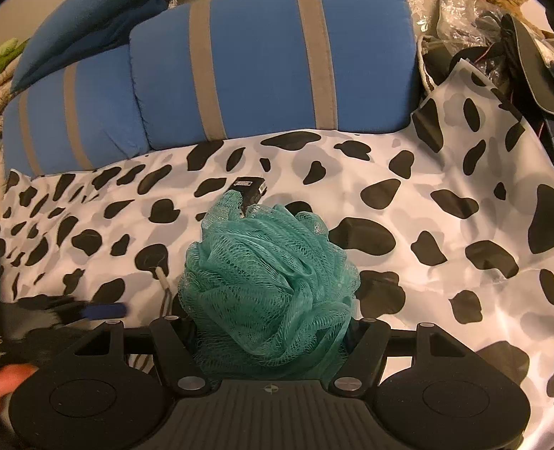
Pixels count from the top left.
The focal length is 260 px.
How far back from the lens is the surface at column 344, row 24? 36.5 cm from the camera.
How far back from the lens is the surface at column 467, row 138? 33.1 cm from the camera.
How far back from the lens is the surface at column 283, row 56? 41.3 cm from the camera.
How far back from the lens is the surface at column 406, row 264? 27.1 cm from the camera.
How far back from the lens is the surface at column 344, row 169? 37.9 cm from the camera.
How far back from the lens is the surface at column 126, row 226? 41.9 cm from the camera.
